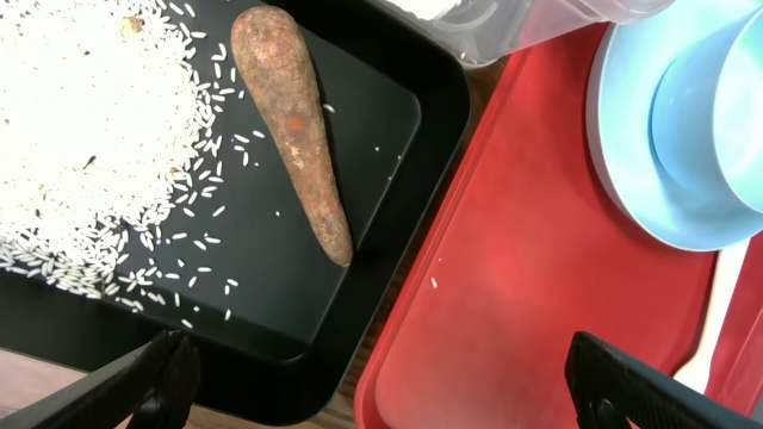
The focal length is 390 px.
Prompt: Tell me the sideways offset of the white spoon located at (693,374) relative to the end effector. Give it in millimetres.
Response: right by 225 mm

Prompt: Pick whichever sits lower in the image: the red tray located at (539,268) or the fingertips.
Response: the fingertips

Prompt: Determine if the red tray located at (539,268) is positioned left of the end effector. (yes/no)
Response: no

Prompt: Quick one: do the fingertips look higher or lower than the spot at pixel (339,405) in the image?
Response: higher

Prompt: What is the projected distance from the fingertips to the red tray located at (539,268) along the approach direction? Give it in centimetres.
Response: approx. 13.3 cm

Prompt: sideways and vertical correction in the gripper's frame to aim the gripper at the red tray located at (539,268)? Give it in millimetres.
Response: right by 100 mm, down by 65 mm

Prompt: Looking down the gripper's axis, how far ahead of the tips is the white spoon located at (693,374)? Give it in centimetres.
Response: approx. 12.7 cm

